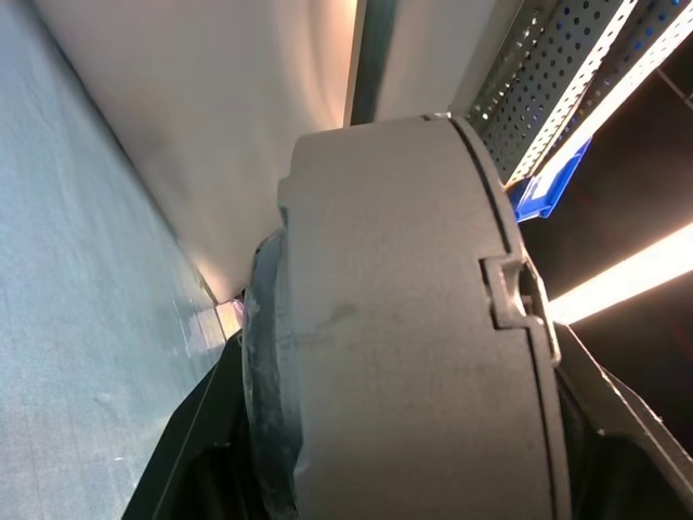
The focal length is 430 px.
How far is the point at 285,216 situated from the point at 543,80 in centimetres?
80.1

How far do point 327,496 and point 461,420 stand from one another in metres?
0.02

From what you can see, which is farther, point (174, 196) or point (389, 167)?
point (174, 196)

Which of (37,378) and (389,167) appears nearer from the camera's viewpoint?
(389,167)

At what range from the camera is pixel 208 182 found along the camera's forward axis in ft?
2.63

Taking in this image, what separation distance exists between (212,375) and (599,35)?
2.321 ft

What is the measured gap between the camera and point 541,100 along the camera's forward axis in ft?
2.44

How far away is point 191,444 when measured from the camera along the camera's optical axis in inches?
2.48

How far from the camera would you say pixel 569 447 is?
6.6 cm

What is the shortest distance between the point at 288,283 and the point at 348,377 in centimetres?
1.6

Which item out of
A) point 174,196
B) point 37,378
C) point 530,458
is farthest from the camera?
point 174,196

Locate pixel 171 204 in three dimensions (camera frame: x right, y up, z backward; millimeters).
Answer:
(-335, 115, -808)

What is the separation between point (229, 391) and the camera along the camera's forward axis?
7.0 cm

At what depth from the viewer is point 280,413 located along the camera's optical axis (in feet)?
0.21

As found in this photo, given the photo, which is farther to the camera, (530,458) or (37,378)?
(37,378)

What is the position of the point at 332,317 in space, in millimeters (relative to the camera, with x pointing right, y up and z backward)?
(-2, -8, -61)

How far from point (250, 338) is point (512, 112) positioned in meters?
0.87

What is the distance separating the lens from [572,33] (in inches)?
24.45

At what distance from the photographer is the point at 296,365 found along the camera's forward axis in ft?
0.20

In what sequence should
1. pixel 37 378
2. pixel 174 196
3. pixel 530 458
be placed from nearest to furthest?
pixel 530 458
pixel 37 378
pixel 174 196

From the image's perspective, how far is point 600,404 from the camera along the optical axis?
0.07m

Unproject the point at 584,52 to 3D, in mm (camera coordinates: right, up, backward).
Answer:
(345, 310, -614)
